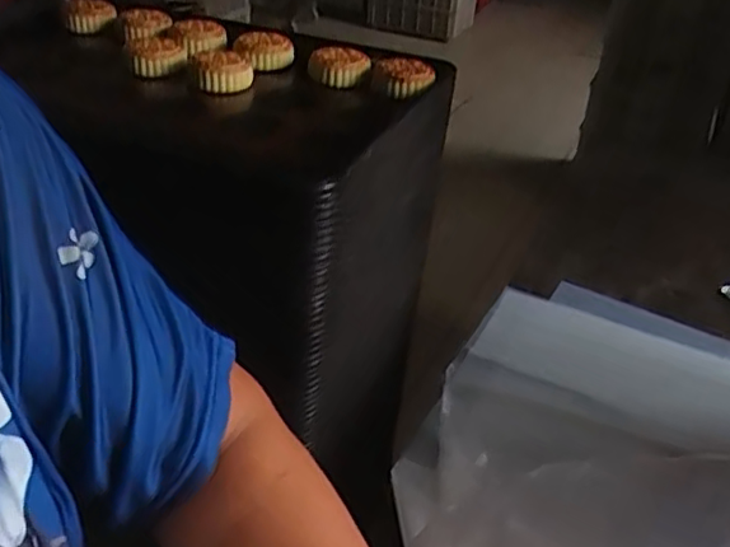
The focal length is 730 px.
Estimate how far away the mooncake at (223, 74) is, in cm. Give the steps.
Endpoints: (194, 73), (254, 73)
Real size ~ 7.4 cm
Size in the image = 254 - 194 = 60 px
Distance from the camera = focal length * real size / size in the image = 730 * 7.4 / 60 = 90.0 cm
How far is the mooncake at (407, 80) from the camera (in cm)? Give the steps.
Endpoints: (371, 75), (435, 80)
Real size ~ 7.9 cm
Size in the image = sqrt((435 - 371)**2 + (80 - 75)**2) = 64 px
Distance from the camera = focal length * real size / size in the image = 730 * 7.9 / 64 = 90.1 cm
